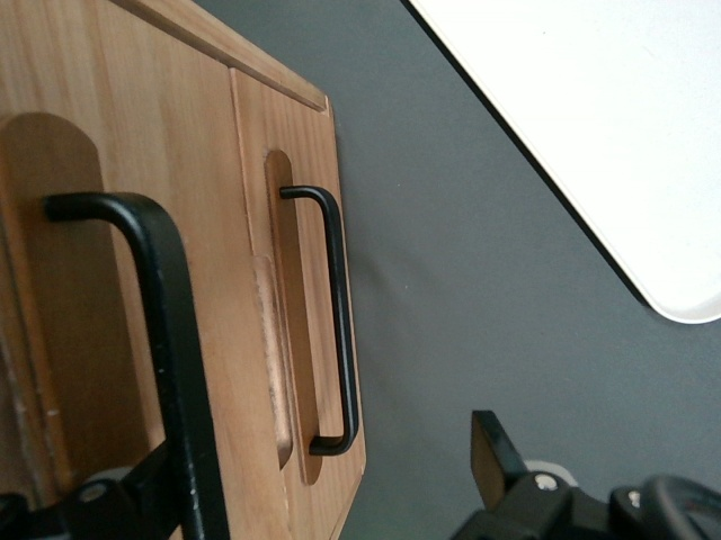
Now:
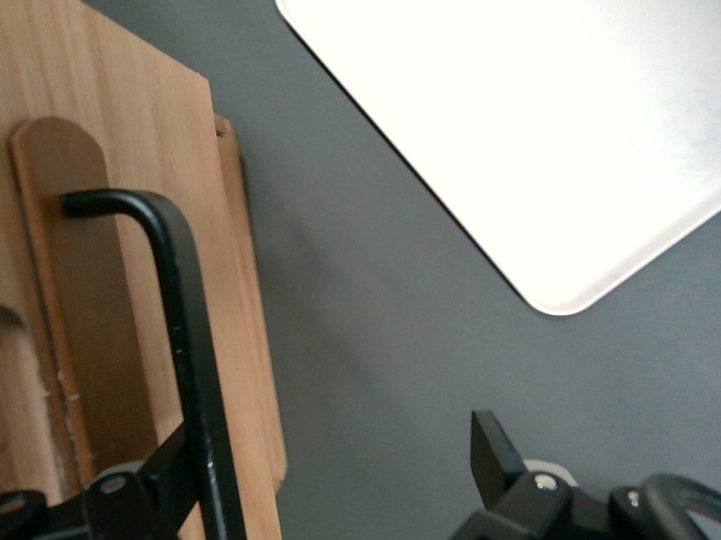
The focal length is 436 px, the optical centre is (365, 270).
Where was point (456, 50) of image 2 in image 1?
[590, 18]
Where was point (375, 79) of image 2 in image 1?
[492, 52]
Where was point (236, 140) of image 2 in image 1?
[332, 117]
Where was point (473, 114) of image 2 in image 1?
[604, 92]
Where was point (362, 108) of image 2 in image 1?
[474, 84]
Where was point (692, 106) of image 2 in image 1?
out of view
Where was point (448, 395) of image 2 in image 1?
[548, 401]
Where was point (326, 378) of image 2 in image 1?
[413, 374]
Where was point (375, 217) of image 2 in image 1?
[481, 205]
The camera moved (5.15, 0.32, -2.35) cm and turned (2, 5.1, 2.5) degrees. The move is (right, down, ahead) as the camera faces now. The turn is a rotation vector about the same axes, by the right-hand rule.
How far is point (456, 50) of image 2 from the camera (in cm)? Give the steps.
Match in image 1: (590, 18)
Lens distortion: small
Corrected for the turn = (590, 18) rotated by (-2, -5.1, -2.5) degrees = (529, 39)
Disparity in x = 529 − 456 = 73 px
Pixels from centre = 529 − 365 = 164 px
Depth = (focal length × move right − pixels from centre × move ahead) ÷ disparity = (436 × 5.15 − 164 × (-2.35)) ÷ 73 = (2245.4 − (-385.4)) ÷ 73 = 2630.8 ÷ 73 = 36.0 cm
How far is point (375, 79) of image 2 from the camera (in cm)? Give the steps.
Match in image 1: (492, 52)
Lens distortion: small
Corrected for the turn = (492, 52) rotated by (-2, -5.1, -2.5) degrees = (440, 71)
Disparity in x = 440 − 375 = 65 px
Pixels from centre = 440 − 365 = 75 px
Depth = (focal length × move right − pixels from centre × move ahead) ÷ disparity = (436 × 5.15 − 75 × (-2.35)) ÷ 65 = (2245.4 − (-176.25)) ÷ 65 = 2421.65 ÷ 65 = 37.3 cm
